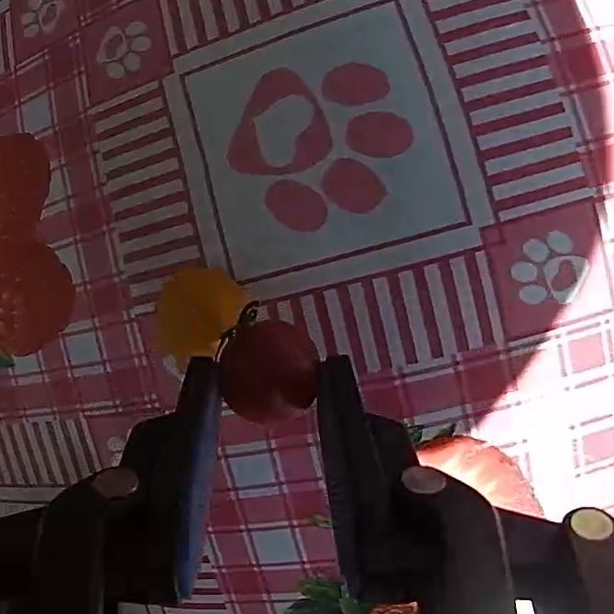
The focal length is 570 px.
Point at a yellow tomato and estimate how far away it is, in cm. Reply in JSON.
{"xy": [196, 312], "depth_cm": 13.6}
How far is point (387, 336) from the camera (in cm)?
13.7
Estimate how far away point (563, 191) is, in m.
0.123
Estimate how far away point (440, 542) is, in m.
0.065
